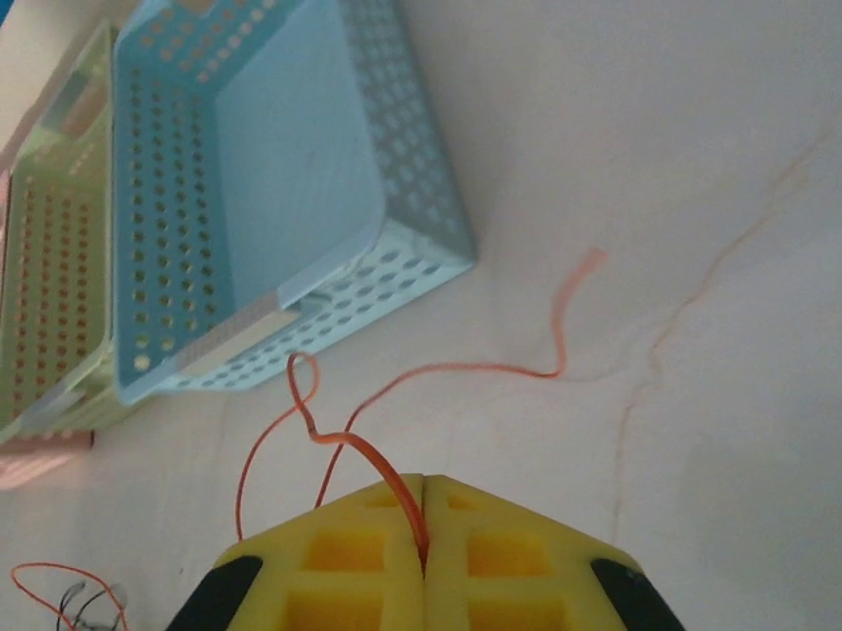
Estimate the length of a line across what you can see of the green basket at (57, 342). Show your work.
Physical span ~ 29.8 cm
Opposite edges: (52, 93), (65, 429)
Apparent span = sqrt((65 - 52)**2 + (429 - 93)**2) = 336 px
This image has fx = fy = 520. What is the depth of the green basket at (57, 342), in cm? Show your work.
Distance from the camera = focal length * physical span / apparent span = 520 * 29.8 / 336 = 46.1 cm
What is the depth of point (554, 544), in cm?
6.7
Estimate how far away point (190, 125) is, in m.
0.410
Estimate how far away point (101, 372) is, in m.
0.326
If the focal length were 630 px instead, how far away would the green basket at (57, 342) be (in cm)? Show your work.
Distance from the camera = focal length * physical span / apparent span = 630 * 29.8 / 336 = 55.9 cm
